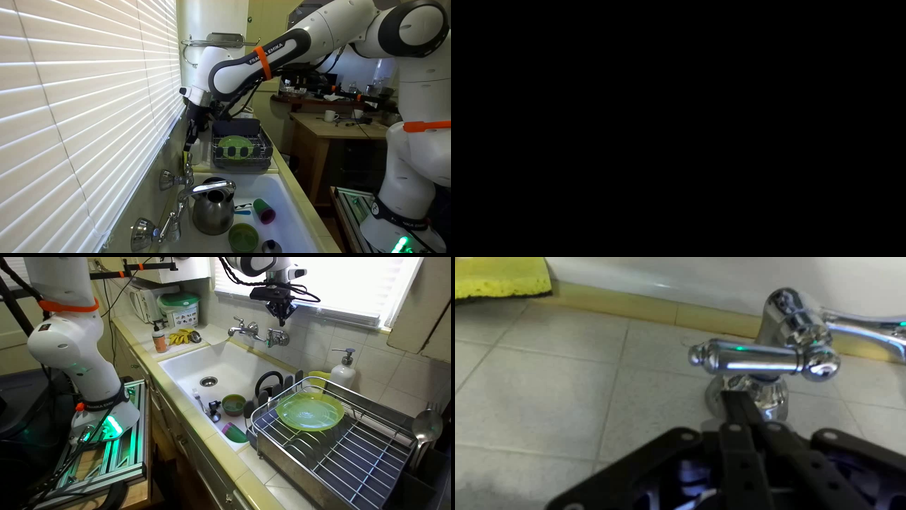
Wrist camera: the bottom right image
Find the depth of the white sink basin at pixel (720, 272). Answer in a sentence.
Measured from the camera, the white sink basin at pixel (720, 272) is 16.4 inches away.

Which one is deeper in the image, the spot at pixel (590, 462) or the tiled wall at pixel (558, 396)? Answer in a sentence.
Comparing the tiled wall at pixel (558, 396) with the spot at pixel (590, 462), the object at greater depth is the tiled wall at pixel (558, 396).

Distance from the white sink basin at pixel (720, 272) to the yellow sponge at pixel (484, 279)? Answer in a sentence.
The yellow sponge at pixel (484, 279) and the white sink basin at pixel (720, 272) are 10.2 inches apart.

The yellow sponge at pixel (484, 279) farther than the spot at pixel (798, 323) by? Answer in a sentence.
Along the viewing axis, the yellow sponge at pixel (484, 279) lies beyond the spot at pixel (798, 323) by 3.3 inches.

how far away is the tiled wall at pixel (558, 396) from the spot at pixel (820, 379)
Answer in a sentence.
distance from the spot at pixel (820, 379) to the tiled wall at pixel (558, 396) is roughly 7.3 inches

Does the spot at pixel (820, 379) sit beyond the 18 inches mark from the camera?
no

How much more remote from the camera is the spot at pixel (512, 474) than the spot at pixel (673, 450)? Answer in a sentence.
Compared with the spot at pixel (673, 450), the spot at pixel (512, 474) is farther from the lens by 3.6 inches.

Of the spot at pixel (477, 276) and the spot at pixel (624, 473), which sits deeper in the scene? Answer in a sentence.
Of the spot at pixel (477, 276) and the spot at pixel (624, 473), the camera is farther from the spot at pixel (477, 276).

